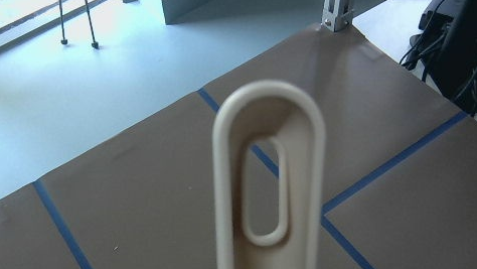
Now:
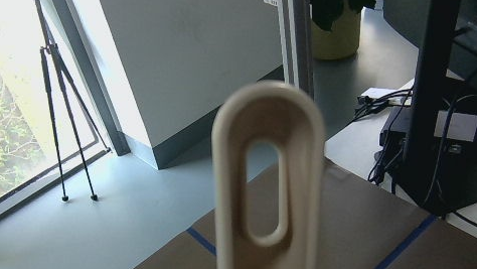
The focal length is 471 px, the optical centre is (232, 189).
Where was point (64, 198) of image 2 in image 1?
[63, 42]
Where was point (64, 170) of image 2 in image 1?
[65, 10]
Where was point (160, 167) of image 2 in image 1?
[168, 22]
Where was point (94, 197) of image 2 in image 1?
[94, 45]
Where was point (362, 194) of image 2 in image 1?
[392, 79]
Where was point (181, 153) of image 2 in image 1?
[192, 9]
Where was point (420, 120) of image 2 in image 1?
[474, 3]
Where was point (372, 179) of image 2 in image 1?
[404, 65]
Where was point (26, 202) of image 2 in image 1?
[23, 39]
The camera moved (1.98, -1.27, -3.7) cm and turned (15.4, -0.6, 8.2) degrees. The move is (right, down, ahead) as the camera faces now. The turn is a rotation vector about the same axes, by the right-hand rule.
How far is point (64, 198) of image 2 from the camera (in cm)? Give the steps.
In image 1: (63, 42)
Lens distortion: small
Without the rotation = (63, 42) rotated by (-15.4, 0.6, -8.2) degrees = (65, 197)
Parallax in x = 65 − 64 = 1 px, too small to triangulate
Depth ≈ 199.7 cm
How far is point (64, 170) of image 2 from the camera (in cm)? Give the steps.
In image 1: (65, 10)
Lens distortion: small
Without the rotation = (65, 10) rotated by (-15.4, 0.6, -8.2) degrees = (66, 168)
Parallax in x = 66 − 64 = 2 px, too small to triangulate
Depth ≈ 208.2 cm
